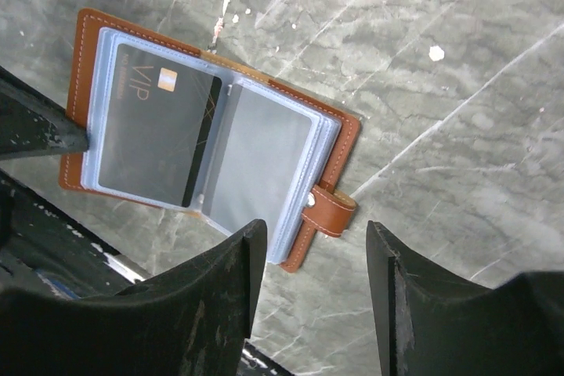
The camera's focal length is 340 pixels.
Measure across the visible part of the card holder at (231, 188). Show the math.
Actual size: about 16.4 cm
Edge pixels: (70, 95), (352, 200)
Apparent size = sqrt((352 - 70)^2 + (200 - 95)^2) = 301 px
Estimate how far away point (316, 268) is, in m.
0.21
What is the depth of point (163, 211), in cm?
24.1
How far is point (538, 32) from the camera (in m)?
0.15
